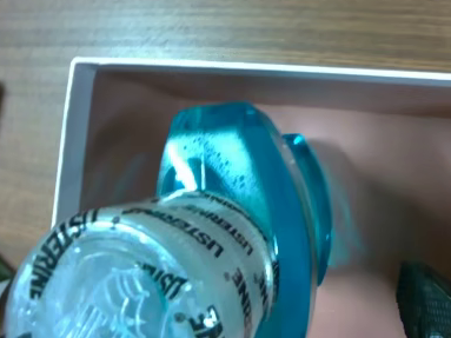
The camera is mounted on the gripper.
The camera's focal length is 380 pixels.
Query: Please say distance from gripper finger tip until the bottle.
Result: The gap is 0.043 m.
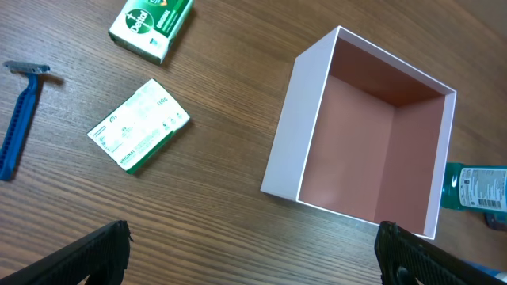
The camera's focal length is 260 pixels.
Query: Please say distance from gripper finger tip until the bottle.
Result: The gap is 0.429 m.
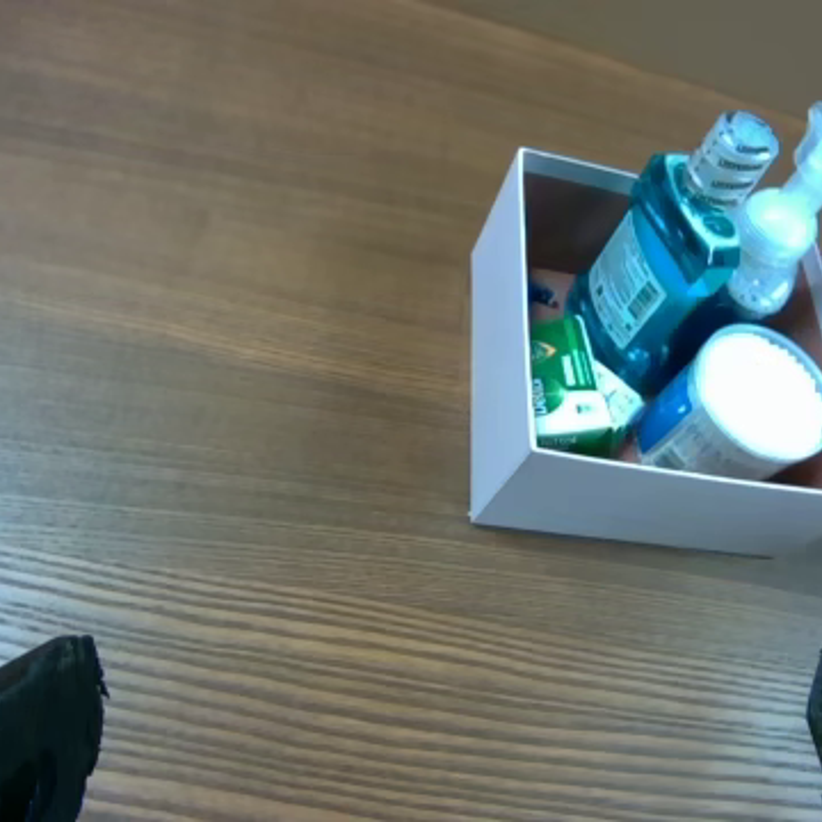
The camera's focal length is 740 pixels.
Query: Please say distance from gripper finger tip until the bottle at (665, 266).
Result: The gap is 0.318 m.
